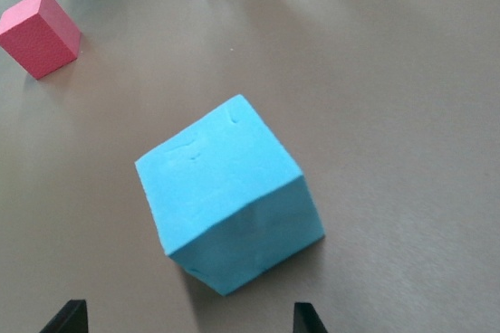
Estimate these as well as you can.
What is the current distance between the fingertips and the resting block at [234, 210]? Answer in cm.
5.9 cm
